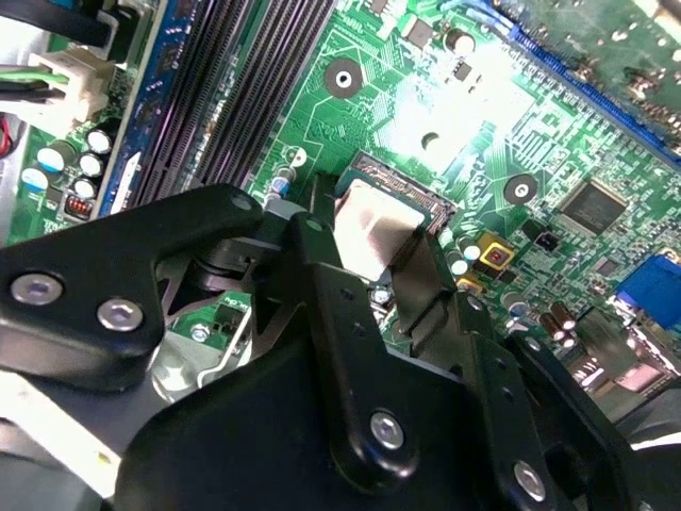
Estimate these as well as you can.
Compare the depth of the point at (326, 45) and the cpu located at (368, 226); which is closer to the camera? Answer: The point at (326, 45).
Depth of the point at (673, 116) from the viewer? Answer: About 9.7 cm from the camera.
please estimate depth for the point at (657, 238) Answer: Close to 16.5 cm.
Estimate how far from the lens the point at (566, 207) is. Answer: Somewhere near 15.6 cm.
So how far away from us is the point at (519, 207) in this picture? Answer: The camera is 15.6 cm from the point at (519, 207).
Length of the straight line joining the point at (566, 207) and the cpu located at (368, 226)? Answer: Just about 7.5 cm.
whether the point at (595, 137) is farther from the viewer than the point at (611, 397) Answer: no
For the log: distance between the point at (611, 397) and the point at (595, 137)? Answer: Best guess: 10.7 cm.
